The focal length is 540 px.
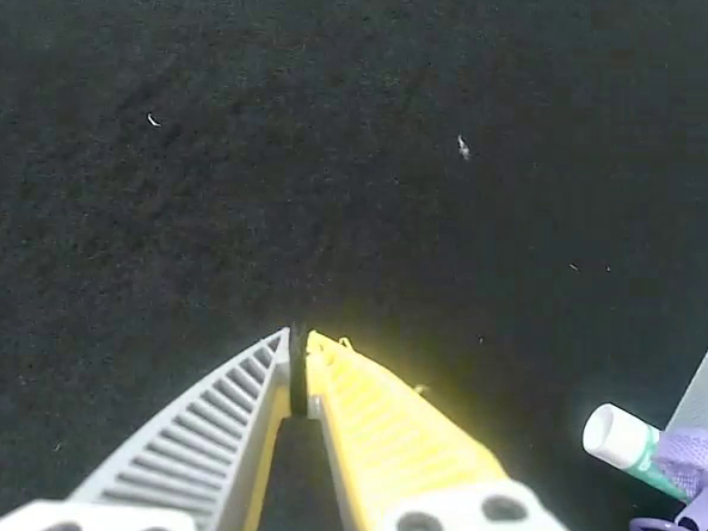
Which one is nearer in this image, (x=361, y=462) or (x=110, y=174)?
(x=361, y=462)

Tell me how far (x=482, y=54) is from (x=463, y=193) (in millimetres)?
85

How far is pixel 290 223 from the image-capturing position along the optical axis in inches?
9.08

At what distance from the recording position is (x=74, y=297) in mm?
207

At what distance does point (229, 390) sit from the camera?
0.10 m

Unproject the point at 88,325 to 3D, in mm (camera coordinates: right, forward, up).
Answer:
(-99, 204, -22)

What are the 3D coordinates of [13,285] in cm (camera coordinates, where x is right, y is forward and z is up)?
(-12.9, 20.5, -0.8)

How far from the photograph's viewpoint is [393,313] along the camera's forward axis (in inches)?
8.74

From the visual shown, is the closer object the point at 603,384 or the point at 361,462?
the point at 361,462

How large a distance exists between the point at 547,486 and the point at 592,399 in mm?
40

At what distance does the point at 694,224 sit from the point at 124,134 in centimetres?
26.4

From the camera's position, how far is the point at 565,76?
0.28 m

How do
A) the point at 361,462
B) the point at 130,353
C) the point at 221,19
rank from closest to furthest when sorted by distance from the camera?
the point at 361,462 < the point at 130,353 < the point at 221,19

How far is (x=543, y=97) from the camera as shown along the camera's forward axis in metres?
0.27

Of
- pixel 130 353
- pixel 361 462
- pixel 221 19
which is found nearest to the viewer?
pixel 361 462

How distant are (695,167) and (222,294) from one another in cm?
23.5

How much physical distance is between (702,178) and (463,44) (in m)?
0.14

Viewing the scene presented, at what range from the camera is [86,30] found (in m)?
0.25

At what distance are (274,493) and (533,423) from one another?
0.10 metres

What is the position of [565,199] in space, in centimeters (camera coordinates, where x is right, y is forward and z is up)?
(9.8, 25.3, 3.1)

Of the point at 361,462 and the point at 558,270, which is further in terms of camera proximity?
the point at 558,270

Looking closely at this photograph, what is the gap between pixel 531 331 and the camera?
0.23 metres

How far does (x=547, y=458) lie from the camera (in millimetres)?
209
